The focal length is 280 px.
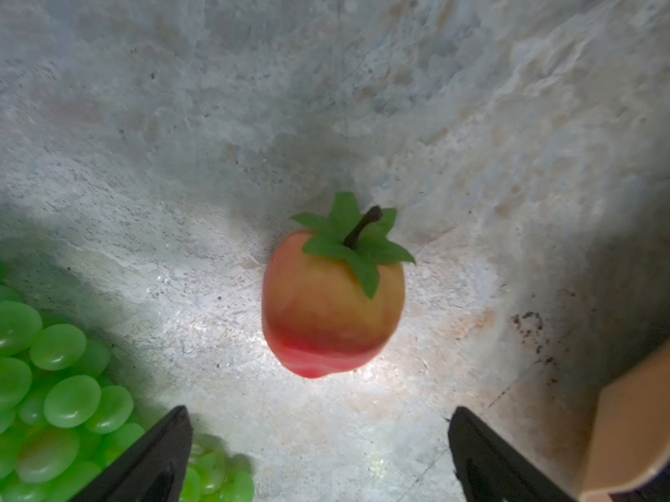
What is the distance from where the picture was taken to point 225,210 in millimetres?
131

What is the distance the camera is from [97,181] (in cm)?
12.0

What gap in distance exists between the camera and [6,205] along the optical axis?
117mm

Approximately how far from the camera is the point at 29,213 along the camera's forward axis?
119 millimetres

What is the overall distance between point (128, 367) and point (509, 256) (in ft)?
0.688

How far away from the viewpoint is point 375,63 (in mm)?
126

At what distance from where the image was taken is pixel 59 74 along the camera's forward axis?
110mm

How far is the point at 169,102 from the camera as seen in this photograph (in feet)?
0.386

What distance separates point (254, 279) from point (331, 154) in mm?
68

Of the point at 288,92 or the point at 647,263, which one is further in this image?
the point at 647,263

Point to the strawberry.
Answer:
(332,304)

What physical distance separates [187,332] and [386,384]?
0.374 ft

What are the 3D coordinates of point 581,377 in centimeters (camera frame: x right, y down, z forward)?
(15.2, 7.4, 18.2)

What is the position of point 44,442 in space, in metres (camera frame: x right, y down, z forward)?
(-0.112, 0.069, 0.100)

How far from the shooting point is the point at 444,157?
0.140 m

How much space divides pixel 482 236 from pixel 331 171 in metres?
0.085

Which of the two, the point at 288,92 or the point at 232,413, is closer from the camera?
the point at 288,92

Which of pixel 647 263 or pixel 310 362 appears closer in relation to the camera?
pixel 310 362
